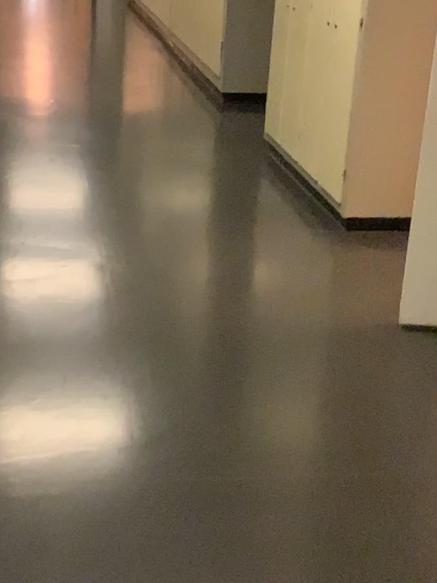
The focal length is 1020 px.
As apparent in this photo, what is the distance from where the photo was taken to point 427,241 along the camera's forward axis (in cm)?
363

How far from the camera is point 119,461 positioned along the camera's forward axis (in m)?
2.76

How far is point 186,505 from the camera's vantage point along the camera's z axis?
2.60 metres

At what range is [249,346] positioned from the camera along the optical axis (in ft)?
11.5

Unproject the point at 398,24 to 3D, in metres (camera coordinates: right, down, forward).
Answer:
(0.80, -1.19, 4.54)

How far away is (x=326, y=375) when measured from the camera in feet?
10.9

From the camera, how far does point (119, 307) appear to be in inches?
147

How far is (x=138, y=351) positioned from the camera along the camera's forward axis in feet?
11.2

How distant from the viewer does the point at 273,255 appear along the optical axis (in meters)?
4.36

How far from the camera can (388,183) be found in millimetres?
4698
